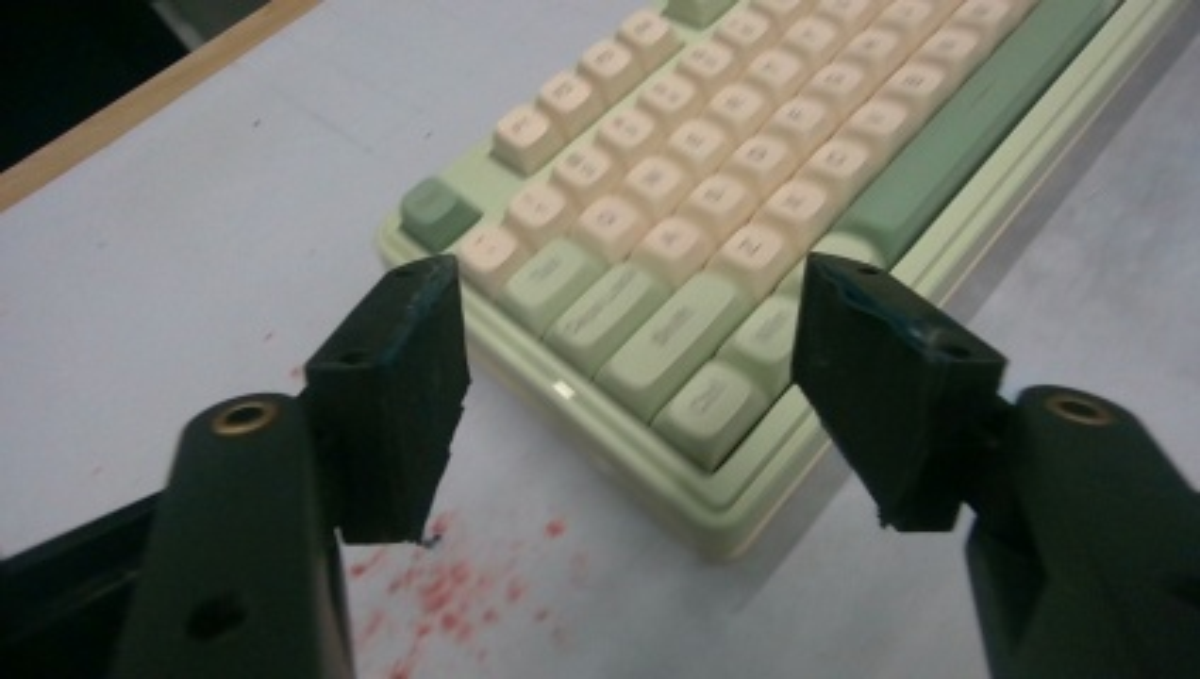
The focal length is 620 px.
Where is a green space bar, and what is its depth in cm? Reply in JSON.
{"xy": [918, 182], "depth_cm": 15.7}
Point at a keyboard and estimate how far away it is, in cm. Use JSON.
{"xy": [765, 131], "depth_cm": 18.0}
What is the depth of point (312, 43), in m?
0.336
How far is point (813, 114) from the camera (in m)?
0.176
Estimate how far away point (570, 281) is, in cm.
16.1
